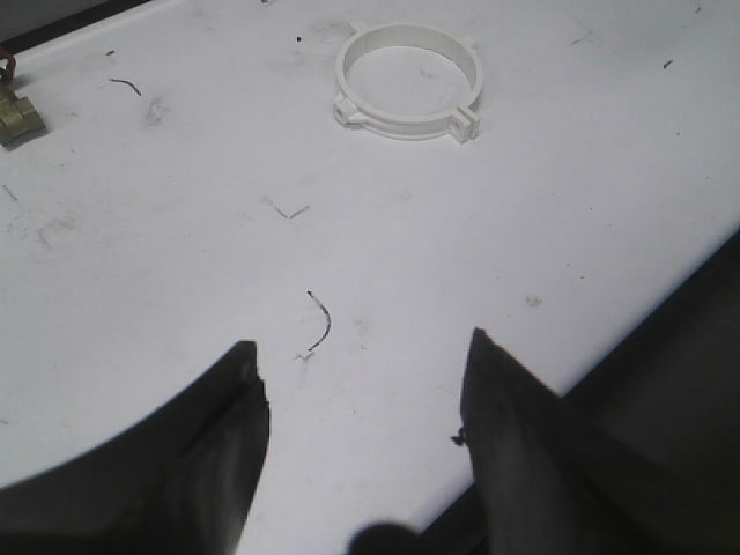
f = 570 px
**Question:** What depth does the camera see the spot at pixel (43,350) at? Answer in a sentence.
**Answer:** The distance from the camera to the spot at pixel (43,350) is 0.348 m.

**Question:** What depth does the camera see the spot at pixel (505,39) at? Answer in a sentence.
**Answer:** The distance from the camera to the spot at pixel (505,39) is 0.526 m.

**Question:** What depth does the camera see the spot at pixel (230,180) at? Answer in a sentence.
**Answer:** The distance from the camera to the spot at pixel (230,180) is 0.424 m.

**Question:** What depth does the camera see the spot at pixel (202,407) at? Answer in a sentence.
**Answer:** The distance from the camera to the spot at pixel (202,407) is 0.089 m.

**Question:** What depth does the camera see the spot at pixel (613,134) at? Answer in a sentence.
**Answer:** The distance from the camera to the spot at pixel (613,134) is 0.468 m.

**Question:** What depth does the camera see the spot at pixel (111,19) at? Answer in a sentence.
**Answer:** The distance from the camera to the spot at pixel (111,19) is 0.513 m.

